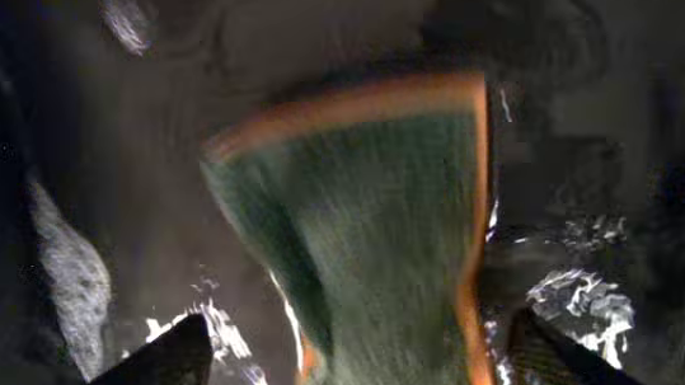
The camera is separated from the sponge at pixel x=375, y=252 by 8.2 centimetres.
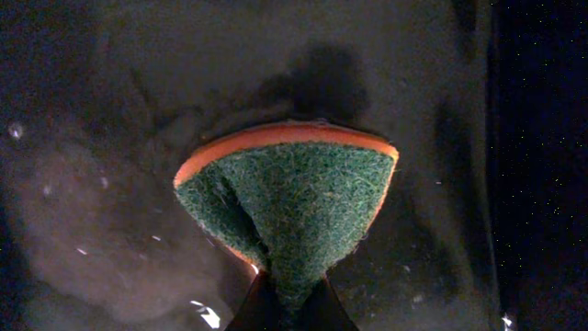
The camera is separated from the sponge at pixel x=294, y=197 by 8.0 centimetres.
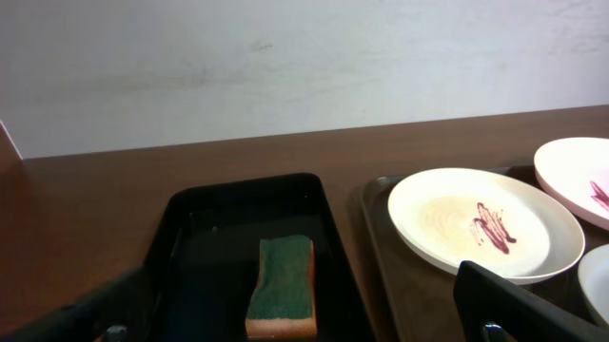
The camera is separated from the sponge at pixel x=284, y=284 by 26.7 centimetres.
